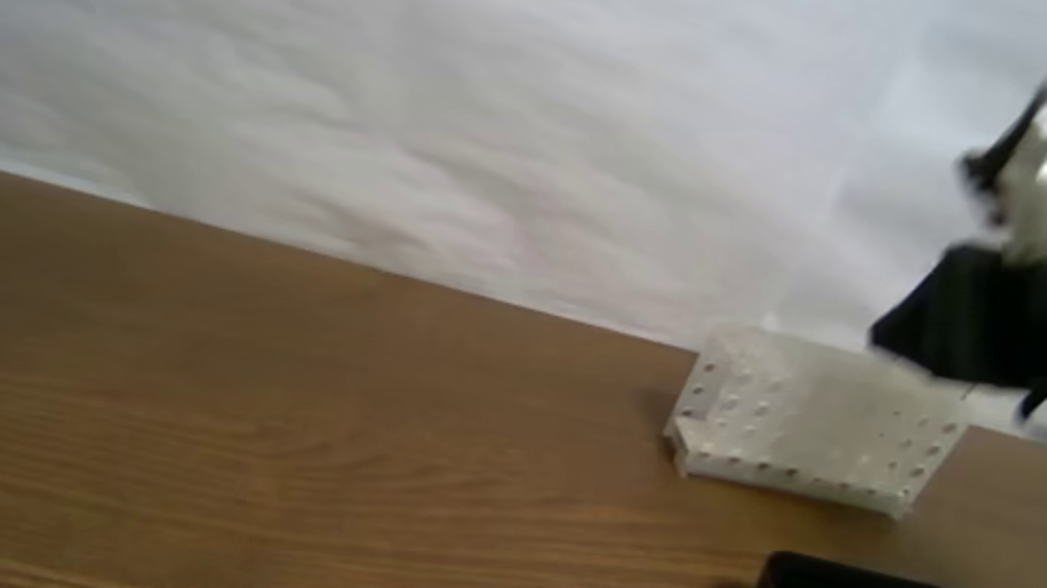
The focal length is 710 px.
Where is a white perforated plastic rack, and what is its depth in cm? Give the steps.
Location: (806, 419)
Endpoints: (682, 394), (949, 448)
Apparent size = √((949 - 682)² + (448 - 394)²) = 272 px
Actual size ≈ 19.1 cm
Distance from the camera = focal length × actual size / apparent size = 710 × 19.1 / 272 = 49.9 cm
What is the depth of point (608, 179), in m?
0.587
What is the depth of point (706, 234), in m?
0.610
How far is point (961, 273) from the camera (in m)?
0.342
